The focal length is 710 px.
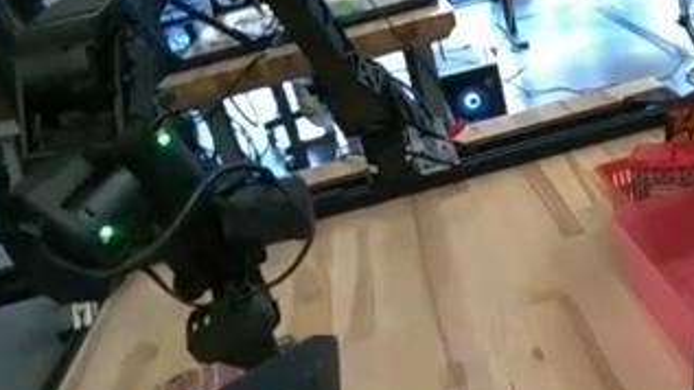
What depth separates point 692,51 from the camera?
323.6cm

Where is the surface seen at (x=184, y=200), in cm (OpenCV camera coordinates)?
(-10.1, 0.4, 48.2)

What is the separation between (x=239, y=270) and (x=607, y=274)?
32.4cm

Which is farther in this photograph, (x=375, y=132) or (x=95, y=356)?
(x=375, y=132)

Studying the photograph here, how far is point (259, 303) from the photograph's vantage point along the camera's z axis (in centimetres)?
46.5

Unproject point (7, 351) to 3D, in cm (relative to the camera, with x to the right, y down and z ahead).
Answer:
(-119.7, 56.7, 273.4)

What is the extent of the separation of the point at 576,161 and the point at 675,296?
40.0 cm

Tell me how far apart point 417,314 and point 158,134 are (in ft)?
0.967

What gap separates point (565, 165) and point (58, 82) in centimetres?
57.9

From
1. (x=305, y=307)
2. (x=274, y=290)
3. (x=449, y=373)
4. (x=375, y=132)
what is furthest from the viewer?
(x=375, y=132)

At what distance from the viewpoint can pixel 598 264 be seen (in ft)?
2.087

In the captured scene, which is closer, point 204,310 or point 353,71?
point 204,310

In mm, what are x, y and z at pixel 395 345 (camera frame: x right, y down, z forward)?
(43, 132, 622)

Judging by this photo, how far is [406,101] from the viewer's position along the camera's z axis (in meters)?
0.865

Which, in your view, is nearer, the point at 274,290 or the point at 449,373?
the point at 449,373

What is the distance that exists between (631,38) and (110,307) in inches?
134.17

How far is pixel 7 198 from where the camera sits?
16.30 inches

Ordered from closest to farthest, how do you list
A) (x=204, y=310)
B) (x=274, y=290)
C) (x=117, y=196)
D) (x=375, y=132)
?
1. (x=117, y=196)
2. (x=204, y=310)
3. (x=274, y=290)
4. (x=375, y=132)

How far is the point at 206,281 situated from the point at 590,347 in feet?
0.962

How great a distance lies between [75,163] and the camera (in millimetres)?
441

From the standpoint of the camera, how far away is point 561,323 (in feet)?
1.882

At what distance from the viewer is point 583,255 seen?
655mm

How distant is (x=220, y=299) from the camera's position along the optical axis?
1.579 feet
